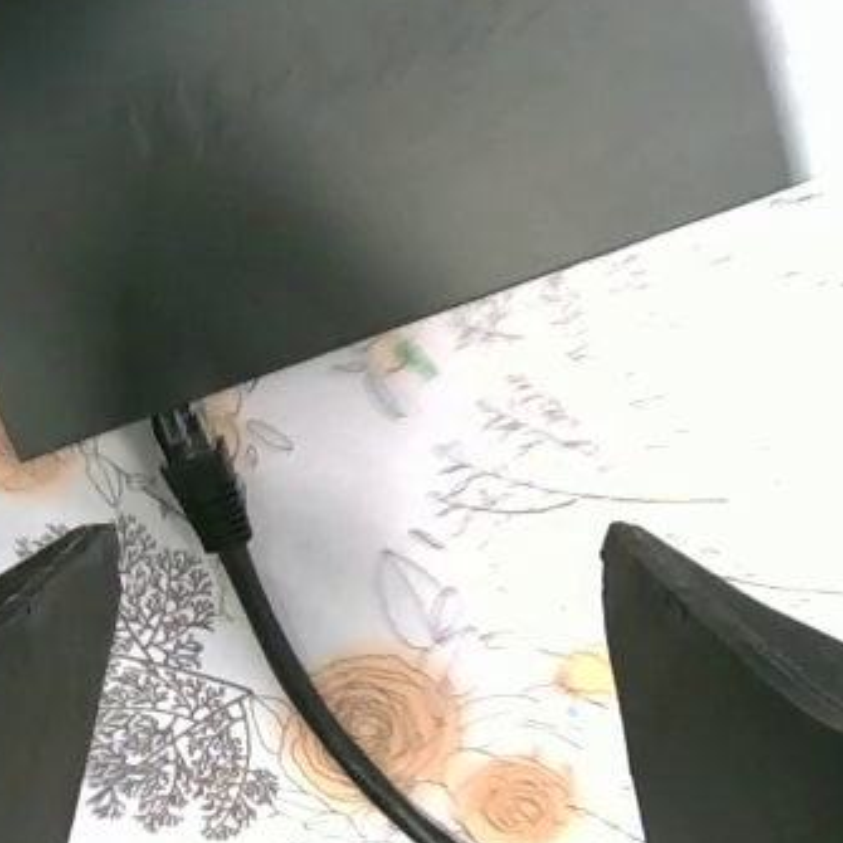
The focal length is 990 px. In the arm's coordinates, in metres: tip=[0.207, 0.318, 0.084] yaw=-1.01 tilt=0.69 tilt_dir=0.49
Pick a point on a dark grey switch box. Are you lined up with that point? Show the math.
Dark grey switch box: at (247, 109)
Where the gripper would land, going straight down: (346, 455)
Gap right in the picture ≈ -0.018 m
Gap up in the picture ≈ 0.069 m
Picture right, in the arm's axes = (cos(yaw), sin(yaw)) = (cos(-1.01), sin(-1.01)) = (0.532, -0.847)
Picture up, in the arm's axes = (-sin(yaw), cos(yaw)) = (0.847, 0.532)
Move = gap right * picture right + gap up * picture up = -0.018 * (0.532, -0.847) + 0.069 * (0.847, 0.532) = (0.049, 0.052) m
New position = tip + move = (0.207, 0.318) + (0.049, 0.052) = (0.256, 0.370) m
Distance to move = sqrt(0.049^2 + 0.052^2) = 0.071 m
Lined up (within 0.02 m)? 0.071 >= 0.02, so no
